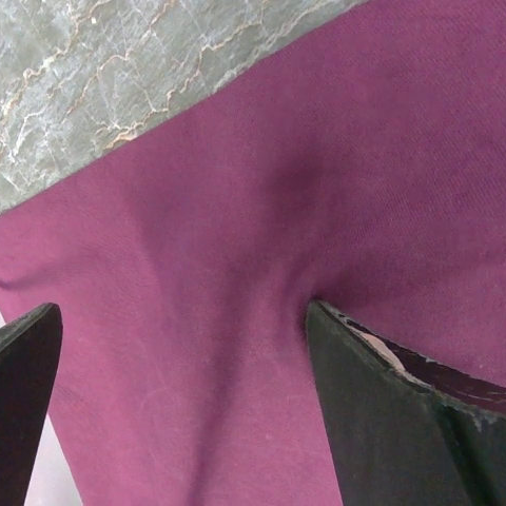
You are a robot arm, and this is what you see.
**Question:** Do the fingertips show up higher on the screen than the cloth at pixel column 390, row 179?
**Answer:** no

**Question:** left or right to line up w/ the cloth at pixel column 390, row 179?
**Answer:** right

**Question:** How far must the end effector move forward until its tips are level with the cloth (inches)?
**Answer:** 0.5

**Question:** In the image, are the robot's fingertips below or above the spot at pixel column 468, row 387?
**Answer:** above

